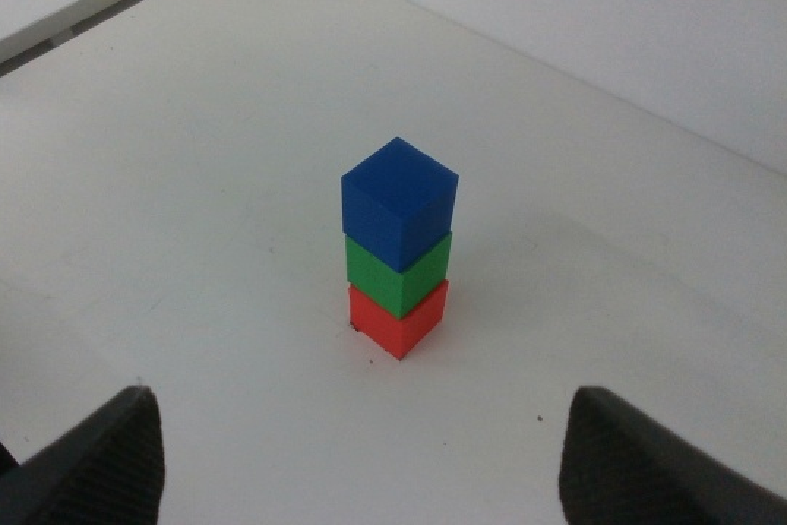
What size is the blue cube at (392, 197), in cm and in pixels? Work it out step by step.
Real size ~ 7.1 cm
Edges: (353, 168), (443, 236)
Size in pixels = sqrt((443 - 353)**2 + (236 - 168)**2) = 113 px
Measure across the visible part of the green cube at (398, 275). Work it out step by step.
Real size ~ 6.6 cm
Edges: (346, 277), (444, 275)
Size in pixels = sqrt((444 - 346)**2 + (277 - 275)**2) = 98 px
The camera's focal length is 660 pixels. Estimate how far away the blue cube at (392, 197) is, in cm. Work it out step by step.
Depth = focal length * real size / size in pixels = 660 * 7.1 / 113 = 41.5 cm
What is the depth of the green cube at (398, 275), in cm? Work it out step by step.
Depth = focal length * real size / size in pixels = 660 * 6.6 / 98 = 44.4 cm
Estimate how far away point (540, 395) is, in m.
0.46
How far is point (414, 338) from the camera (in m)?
0.48
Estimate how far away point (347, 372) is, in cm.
47.6
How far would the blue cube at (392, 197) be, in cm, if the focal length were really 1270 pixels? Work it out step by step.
Depth = focal length * real size / size in pixels = 1270 * 7.1 / 113 = 79.8 cm
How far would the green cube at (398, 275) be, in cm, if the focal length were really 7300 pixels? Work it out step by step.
Depth = focal length * real size / size in pixels = 7300 * 6.6 / 98 = 491.6 cm
